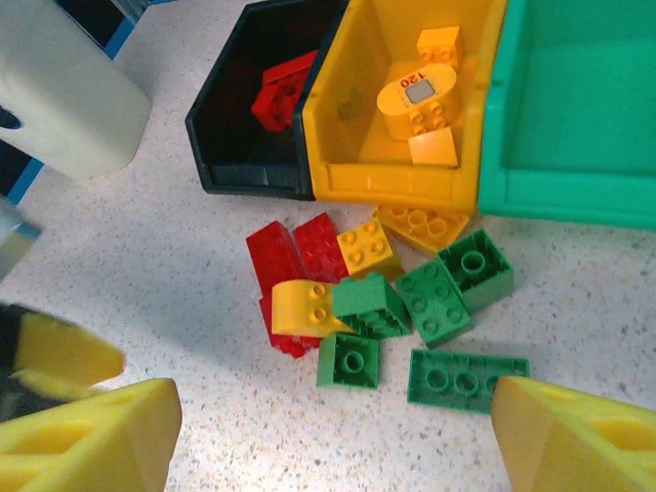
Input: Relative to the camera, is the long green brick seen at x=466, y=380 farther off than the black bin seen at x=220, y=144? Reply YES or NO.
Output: NO
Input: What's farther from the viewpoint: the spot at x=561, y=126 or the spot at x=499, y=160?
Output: The spot at x=561, y=126
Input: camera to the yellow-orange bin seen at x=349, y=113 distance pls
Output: Approx. 32.0 centimeters
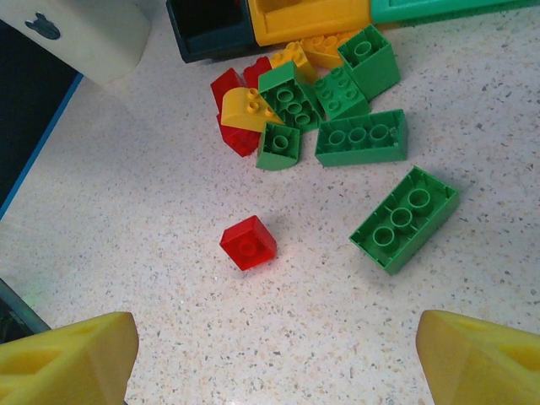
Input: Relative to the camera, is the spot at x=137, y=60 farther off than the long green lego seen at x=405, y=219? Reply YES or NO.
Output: YES
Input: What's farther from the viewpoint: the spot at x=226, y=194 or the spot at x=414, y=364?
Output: The spot at x=226, y=194
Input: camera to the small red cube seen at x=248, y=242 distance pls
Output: Approx. 25.2 centimeters
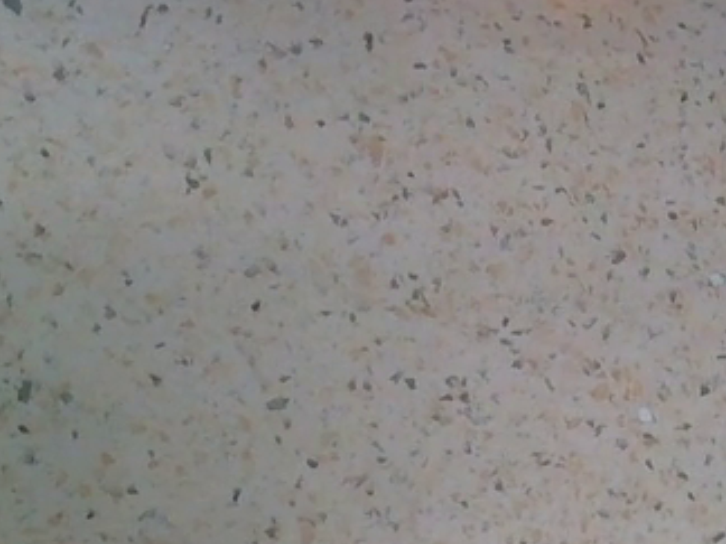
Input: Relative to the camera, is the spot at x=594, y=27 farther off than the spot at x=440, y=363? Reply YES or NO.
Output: YES
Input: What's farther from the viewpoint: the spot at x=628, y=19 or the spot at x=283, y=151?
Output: The spot at x=628, y=19
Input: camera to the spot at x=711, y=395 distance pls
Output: Approx. 21.2 centimeters
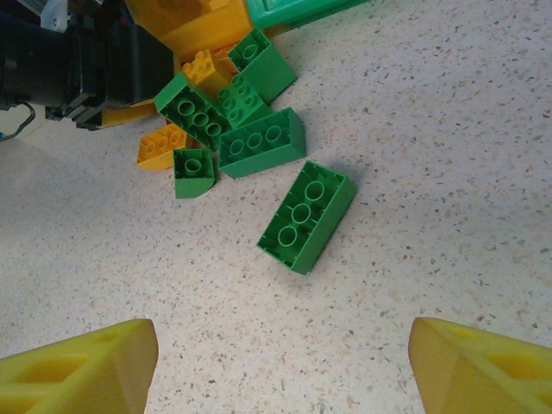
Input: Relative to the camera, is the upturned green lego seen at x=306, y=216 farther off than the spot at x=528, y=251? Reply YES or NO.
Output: YES
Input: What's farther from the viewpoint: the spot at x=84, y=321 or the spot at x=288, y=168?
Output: The spot at x=84, y=321
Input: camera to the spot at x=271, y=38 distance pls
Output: Approx. 31.0 centimeters
